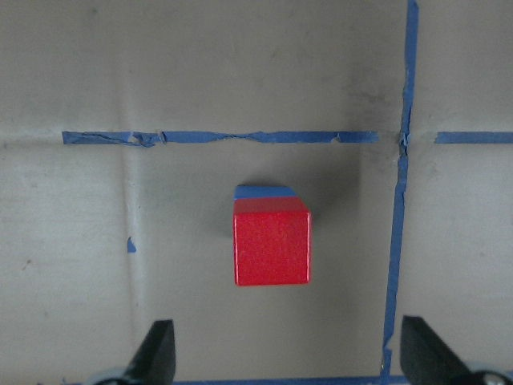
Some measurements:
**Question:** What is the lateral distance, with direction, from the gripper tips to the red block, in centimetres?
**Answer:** 0.4 to the left

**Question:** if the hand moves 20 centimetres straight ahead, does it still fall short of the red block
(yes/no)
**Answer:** no

